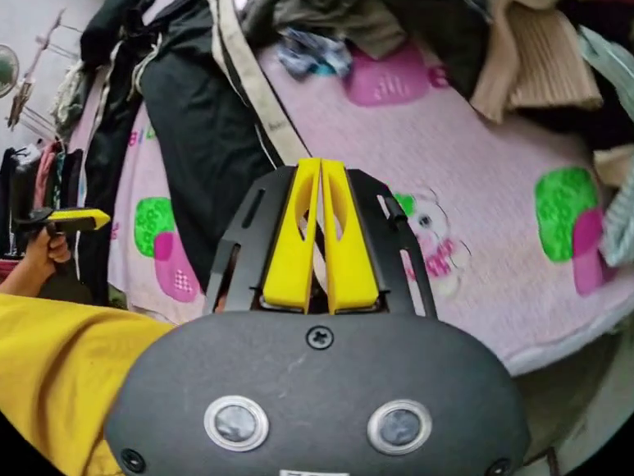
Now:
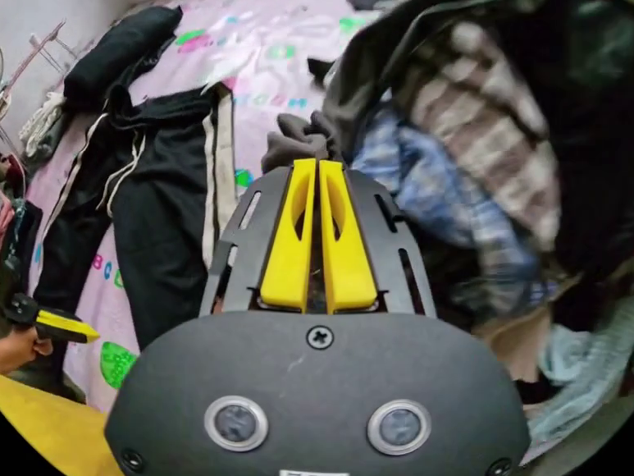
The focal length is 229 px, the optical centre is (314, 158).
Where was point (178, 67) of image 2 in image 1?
out of view
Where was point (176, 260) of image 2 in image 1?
[194, 90]
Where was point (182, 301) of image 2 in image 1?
[200, 117]
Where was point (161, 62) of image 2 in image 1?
out of view
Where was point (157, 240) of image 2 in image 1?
[178, 86]
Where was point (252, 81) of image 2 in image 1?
out of view
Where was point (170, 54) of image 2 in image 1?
out of view
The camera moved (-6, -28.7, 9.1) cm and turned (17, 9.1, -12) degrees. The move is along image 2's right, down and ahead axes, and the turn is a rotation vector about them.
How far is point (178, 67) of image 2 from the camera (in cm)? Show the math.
Match in image 1: out of view, so can't triangulate
Depth by eye: about 77.5 cm
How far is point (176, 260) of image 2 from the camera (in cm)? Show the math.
Match in image 1: (194, 90)
Lens distortion: too large to triangulate
Depth by eye: about 38.8 cm
